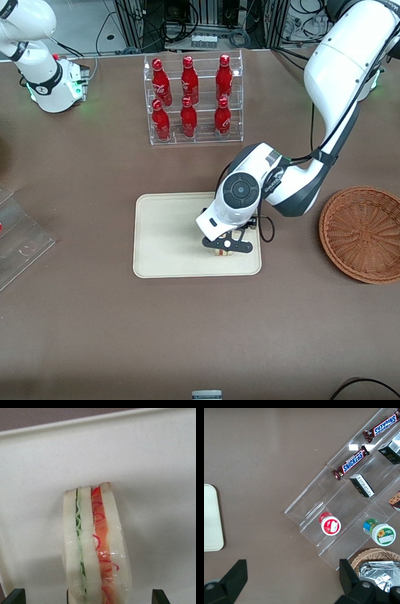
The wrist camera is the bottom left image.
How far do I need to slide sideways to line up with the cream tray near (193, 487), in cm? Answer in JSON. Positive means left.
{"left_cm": -10.2}

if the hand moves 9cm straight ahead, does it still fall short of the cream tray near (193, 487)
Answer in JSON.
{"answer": false}

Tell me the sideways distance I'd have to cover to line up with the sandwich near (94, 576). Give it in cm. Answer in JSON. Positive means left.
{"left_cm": -0.3}

